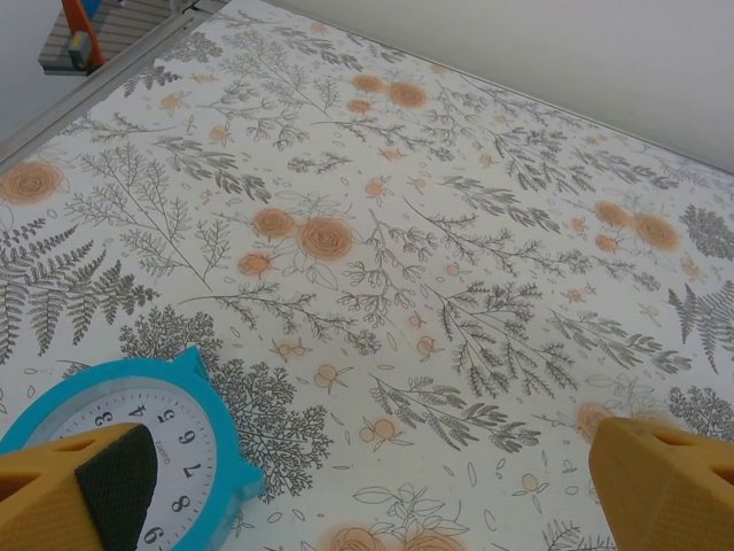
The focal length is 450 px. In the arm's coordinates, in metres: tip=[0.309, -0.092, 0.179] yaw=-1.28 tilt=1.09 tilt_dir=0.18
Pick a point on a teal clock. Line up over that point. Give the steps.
Teal clock: pixel (186, 442)
Where the gripper would land: (309, 539)
Error right in the picture ≈ -0.065 m
Error up in the picture ≈ 0.038 m
Picture right, in the arm's axes = (cos(yaw), sin(yaw)) = (cos(-1.28), sin(-1.28)) = (0.287, -0.958)
Picture up, in the arm's axes = (-sin(yaw), cos(yaw)) = (0.958, 0.287)
Move = error right * picture right + error up * picture up = -0.065 * (0.287, -0.958) + 0.038 * (0.958, 0.287) = (0.018, 0.073) m
Target = tip + move = (0.309, -0.092) + (0.018, 0.073) = (0.327, -0.019) m
Distance to move = sqrt(0.018^2 + 0.073^2) = 0.075 m
Lined up to begin with (within 0.02 m)? 0.075 >= 0.02, so no
